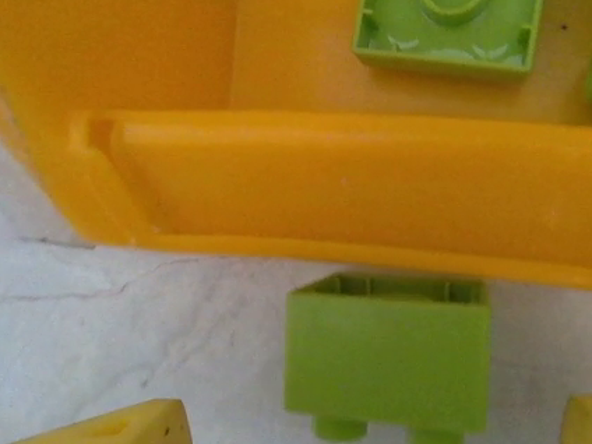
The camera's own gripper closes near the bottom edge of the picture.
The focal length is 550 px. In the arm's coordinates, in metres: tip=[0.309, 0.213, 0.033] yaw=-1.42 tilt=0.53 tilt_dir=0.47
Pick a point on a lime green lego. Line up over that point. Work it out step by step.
Lime green lego: pixel (387, 358)
Spot straight below the gripper: (373, 426)
Offset right in the picture ≈ 0.004 m
Offset up in the picture ≈ 0.014 m
Picture right, in the arm's axes = (cos(yaw), sin(yaw)) = (cos(-1.42), sin(-1.42)) = (0.150, -0.989)
Picture up, in the arm's axes = (-sin(yaw), cos(yaw)) = (0.989, 0.150)
Move = offset right × picture right + offset up × picture up = 0.004 × (0.150, -0.989) + 0.014 × (0.989, 0.150) = (0.014, -0.002) m
New position = tip + move = (0.309, 0.213) + (0.014, -0.002) = (0.323, 0.211) m
Length of the move = √(0.014² + (-0.002)²) = 0.014 m
Lined up already (within 0.02 m)? 0.014 < 0.02, so yes
